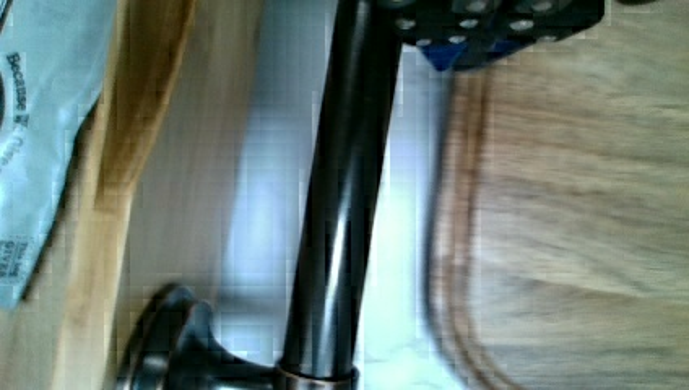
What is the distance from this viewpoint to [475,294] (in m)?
0.22

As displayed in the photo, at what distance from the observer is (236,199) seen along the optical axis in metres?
0.23

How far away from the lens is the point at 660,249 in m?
0.22

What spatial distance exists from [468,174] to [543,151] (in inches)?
1.33

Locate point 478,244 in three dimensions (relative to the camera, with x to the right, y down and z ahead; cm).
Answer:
(5.5, 2.4, 21.9)

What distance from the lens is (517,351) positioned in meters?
0.22

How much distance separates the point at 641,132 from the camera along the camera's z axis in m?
0.22

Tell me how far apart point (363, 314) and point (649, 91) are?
15.9cm

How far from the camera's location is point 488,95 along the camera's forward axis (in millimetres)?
222

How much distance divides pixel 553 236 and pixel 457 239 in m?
0.04

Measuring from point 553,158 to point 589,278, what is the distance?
0.05 meters

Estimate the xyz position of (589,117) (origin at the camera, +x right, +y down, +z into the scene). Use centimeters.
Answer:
(10.3, -3.1, 22.0)

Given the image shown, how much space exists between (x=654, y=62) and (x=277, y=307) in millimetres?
198

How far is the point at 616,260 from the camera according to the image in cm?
21.7

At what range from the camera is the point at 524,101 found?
22.1 centimetres

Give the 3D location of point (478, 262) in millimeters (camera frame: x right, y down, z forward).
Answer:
(55, 32, 219)

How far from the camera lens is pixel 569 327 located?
0.708 ft

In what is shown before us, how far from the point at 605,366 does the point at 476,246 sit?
0.07 meters
